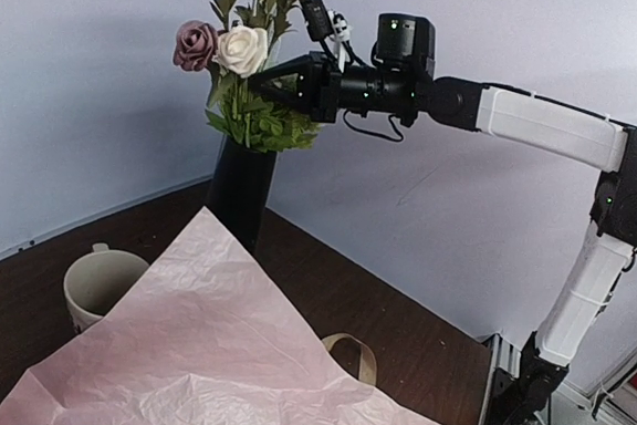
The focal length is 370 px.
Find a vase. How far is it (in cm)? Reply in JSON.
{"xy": [237, 199], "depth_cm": 50.2}
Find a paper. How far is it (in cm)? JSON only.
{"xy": [205, 349], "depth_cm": 36.8}
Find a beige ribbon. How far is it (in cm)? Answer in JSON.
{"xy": [366, 363], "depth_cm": 52.4}
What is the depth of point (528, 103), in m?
0.326
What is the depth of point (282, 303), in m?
0.391
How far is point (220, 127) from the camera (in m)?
0.458
